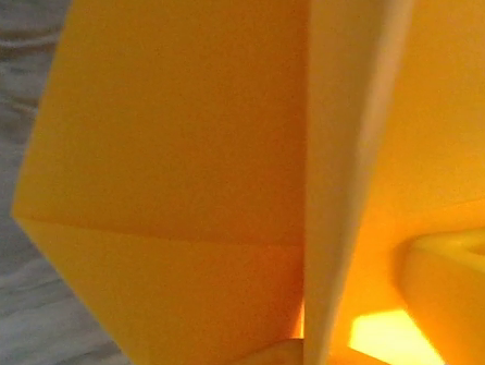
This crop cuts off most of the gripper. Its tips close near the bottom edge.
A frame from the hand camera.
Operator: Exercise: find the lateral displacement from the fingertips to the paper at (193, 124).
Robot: left by 0.018 m
